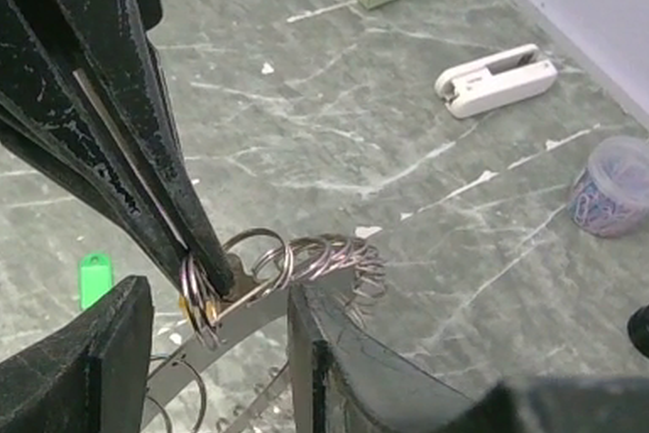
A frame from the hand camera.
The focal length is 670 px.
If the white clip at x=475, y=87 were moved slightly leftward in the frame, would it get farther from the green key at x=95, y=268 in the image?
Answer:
no
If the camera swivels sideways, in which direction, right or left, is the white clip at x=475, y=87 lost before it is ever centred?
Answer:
left
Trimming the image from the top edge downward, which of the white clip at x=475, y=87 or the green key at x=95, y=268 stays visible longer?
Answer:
the green key
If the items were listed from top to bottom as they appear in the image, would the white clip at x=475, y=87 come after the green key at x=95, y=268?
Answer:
no
